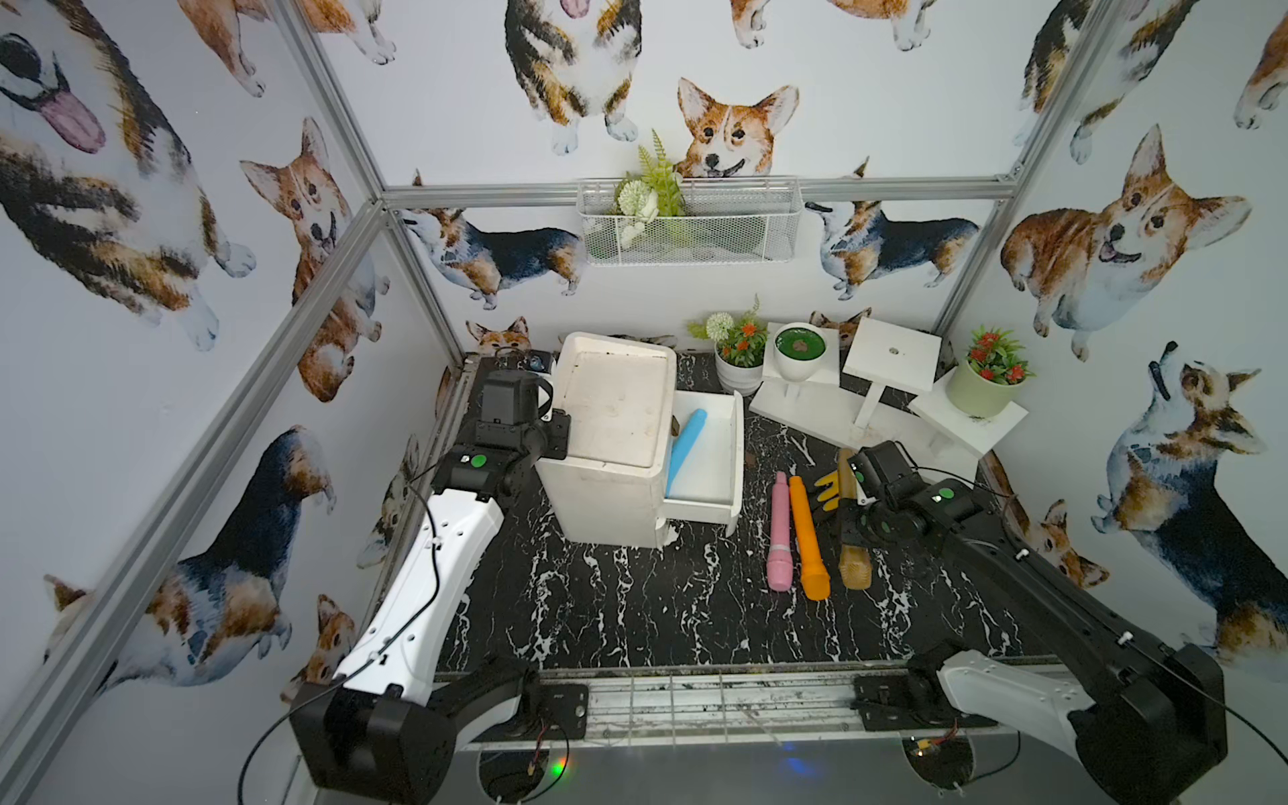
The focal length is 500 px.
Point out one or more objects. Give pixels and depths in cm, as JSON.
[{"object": "green pot red flowers", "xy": [981, 386], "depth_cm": 84.5}, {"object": "green fern with white flower", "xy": [638, 204], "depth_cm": 83.5}, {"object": "white cup green inside", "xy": [799, 349], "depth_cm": 92.5}]
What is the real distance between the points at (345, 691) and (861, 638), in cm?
72.8
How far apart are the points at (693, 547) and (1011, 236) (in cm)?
87.5
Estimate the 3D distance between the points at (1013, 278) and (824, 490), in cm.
56.8
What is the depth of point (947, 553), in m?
0.552
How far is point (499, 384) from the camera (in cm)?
55.9
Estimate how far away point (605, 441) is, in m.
0.784
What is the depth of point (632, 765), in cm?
74.3
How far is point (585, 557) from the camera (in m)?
0.912
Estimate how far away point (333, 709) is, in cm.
40.5
